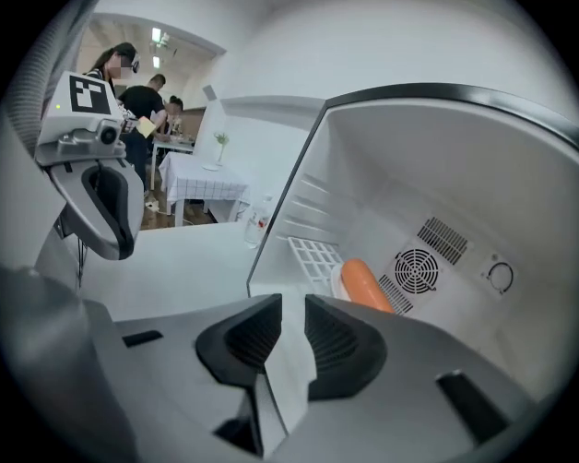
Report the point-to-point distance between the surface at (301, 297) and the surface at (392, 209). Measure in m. 0.326m
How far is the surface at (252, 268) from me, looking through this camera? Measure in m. 0.353m
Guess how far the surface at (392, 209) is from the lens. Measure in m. 0.261m
